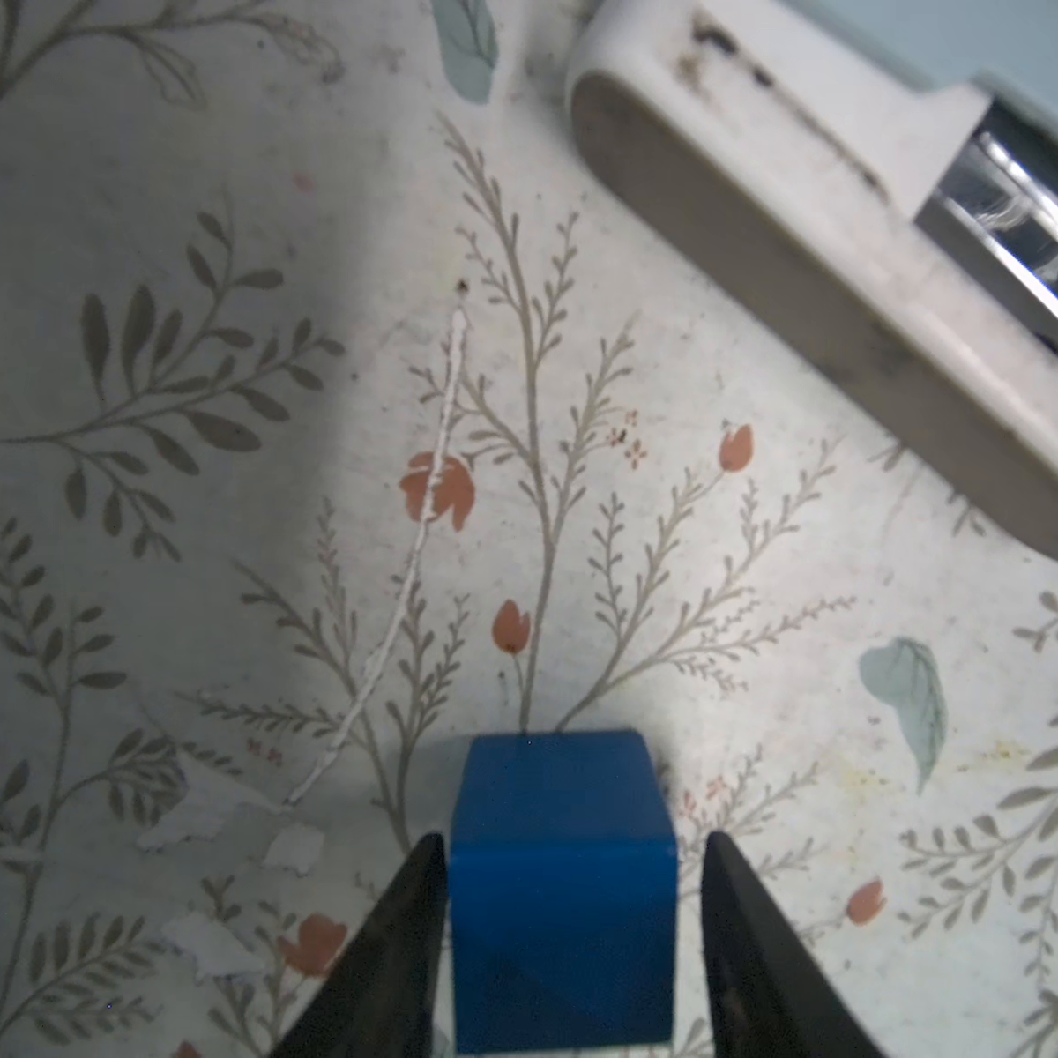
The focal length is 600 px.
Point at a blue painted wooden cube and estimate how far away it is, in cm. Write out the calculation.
Position in the image: (562, 861)
Endpoints: (450, 896), (676, 887)
Apparent size = sqrt((676 - 450)^2 + (896 - 887)^2) = 226 px
Actual size ≈ 2.9 cm
Depth = focal length * actual size / apparent size = 600 * 2.9 / 226 = 7.7 cm
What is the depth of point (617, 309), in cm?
9.5
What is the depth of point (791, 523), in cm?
10.2
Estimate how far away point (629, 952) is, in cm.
7.9
